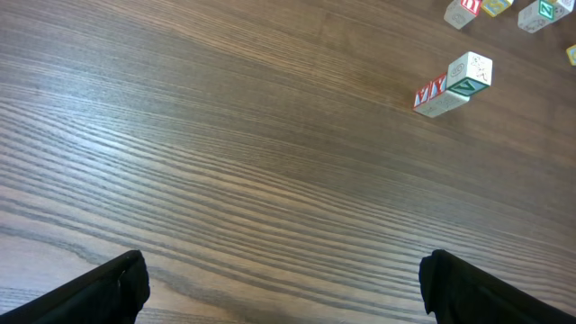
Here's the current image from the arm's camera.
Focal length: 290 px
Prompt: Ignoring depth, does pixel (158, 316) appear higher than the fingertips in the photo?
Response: no

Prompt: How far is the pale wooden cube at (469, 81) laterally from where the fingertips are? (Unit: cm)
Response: right: 18.4 centimeters

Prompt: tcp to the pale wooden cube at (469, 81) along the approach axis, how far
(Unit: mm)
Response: 231 millimeters

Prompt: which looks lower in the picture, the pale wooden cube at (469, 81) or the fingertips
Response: the fingertips

